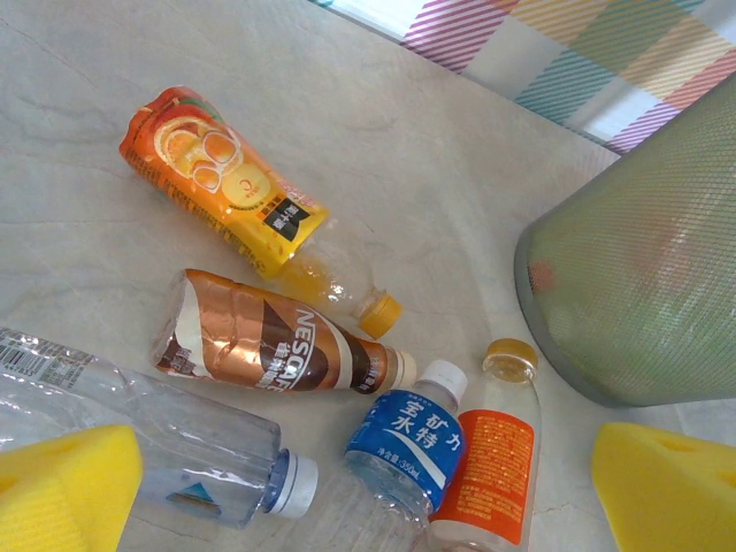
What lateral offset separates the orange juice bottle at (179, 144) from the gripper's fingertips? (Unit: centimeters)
left by 11 cm
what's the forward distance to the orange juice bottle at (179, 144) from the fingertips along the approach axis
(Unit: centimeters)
20 cm
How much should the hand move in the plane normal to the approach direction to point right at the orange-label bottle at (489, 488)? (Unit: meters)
right by 0.08 m, down by 0.16 m
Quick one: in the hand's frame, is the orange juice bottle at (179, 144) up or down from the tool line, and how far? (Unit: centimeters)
up by 3 cm
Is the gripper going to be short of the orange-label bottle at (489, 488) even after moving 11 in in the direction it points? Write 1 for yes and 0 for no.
0
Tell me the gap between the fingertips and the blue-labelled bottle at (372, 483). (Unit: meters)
0.18 m
